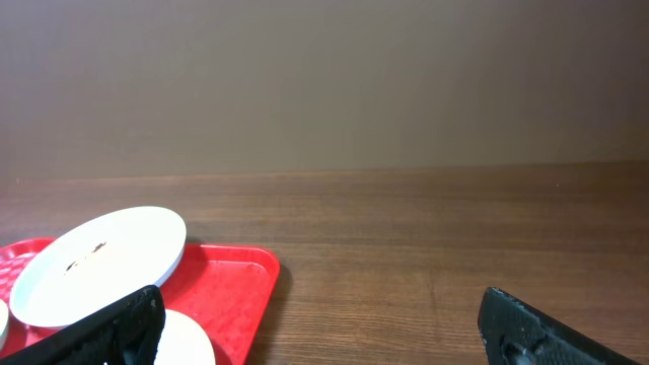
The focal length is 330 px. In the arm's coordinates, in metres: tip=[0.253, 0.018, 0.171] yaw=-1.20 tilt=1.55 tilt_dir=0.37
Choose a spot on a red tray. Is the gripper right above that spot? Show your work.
Red tray: pixel (217, 289)
Going straight down, the gripper lands: below the image
Offset right in the image: about -0.128 m
Offset up in the image: about 0.199 m
Image right, in the arm's axes = (cos(yaw), sin(yaw)) = (cos(-1.20), sin(-1.20)) = (0.362, -0.932)
Image up, in the arm's axes = (-sin(yaw), cos(yaw)) = (0.932, 0.362)
Move = offset right * image right + offset up * image up = -0.128 * (0.362, -0.932) + 0.199 * (0.932, 0.362) = (0.139, 0.191) m
New position = tip + move = (0.253, 0.018) + (0.139, 0.191) = (0.392, 0.209) m
Distance to move = sqrt(0.139^2 + 0.191^2) = 0.236 m
Lined up (within 0.02 m)? 0.236 >= 0.02, so no
